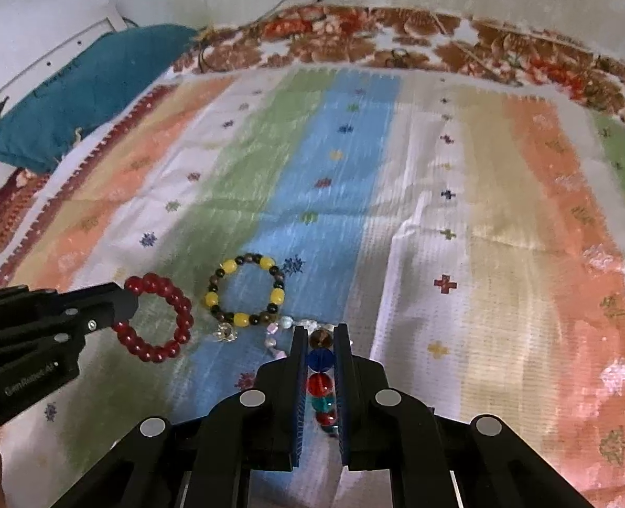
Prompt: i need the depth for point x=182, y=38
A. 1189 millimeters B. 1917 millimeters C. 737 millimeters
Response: C

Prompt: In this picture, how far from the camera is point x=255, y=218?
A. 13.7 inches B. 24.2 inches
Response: A

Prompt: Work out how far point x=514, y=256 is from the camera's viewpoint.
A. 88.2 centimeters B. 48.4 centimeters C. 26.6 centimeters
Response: C

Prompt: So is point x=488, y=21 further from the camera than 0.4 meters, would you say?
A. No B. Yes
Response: B

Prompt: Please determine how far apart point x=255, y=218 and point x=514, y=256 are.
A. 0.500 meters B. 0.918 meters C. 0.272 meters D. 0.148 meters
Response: C

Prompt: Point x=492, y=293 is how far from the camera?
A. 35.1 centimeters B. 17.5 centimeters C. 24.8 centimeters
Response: C

